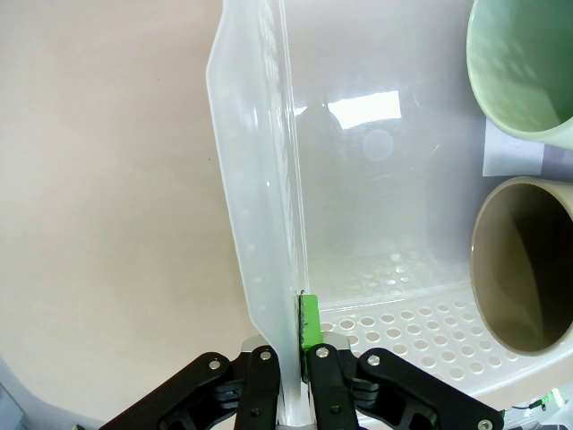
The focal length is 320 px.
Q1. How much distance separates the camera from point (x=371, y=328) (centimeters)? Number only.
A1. 20.9

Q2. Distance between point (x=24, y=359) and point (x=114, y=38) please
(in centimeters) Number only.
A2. 37.6

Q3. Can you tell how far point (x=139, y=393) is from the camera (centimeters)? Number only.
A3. 30.1

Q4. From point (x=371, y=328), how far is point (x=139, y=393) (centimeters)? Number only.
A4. 26.4

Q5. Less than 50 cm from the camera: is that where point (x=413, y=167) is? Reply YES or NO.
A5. YES

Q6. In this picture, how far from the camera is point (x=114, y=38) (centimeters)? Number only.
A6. 17.1

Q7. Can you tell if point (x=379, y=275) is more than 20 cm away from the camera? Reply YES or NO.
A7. YES

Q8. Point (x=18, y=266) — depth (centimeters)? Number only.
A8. 23.6

